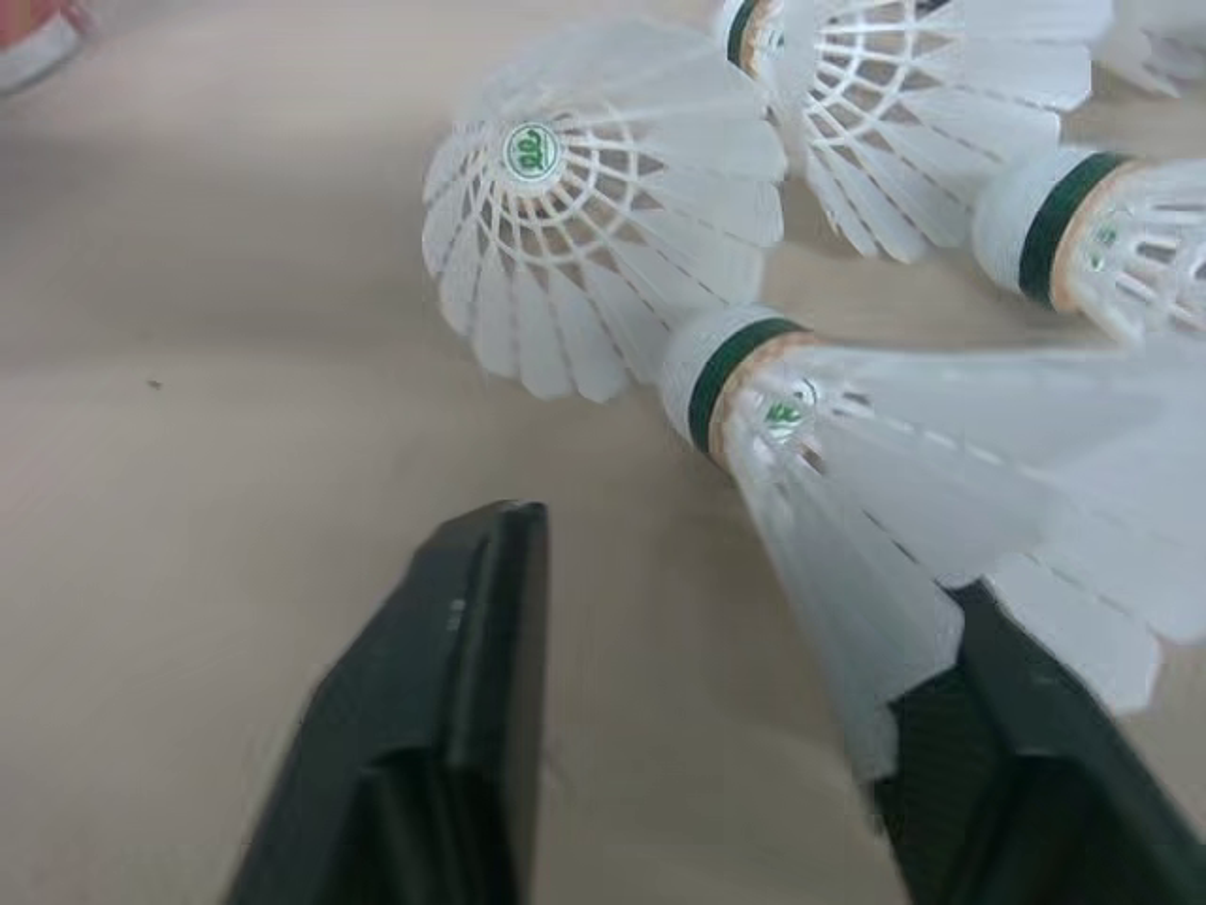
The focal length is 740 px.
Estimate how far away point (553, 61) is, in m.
0.145
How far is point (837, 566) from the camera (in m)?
0.075
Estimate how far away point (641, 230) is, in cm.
14.9
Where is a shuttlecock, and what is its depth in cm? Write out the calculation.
Position in the image: (600, 193)
Edge pixels: (453, 325), (754, 83)
Size in pixels = √((754 - 453)² + (325 - 83)²) = 386 px
Physical size ≈ 7.5 cm
Distance = focal length · physical size / size in pixels = 740 · 7.5 / 386 = 14.4 cm
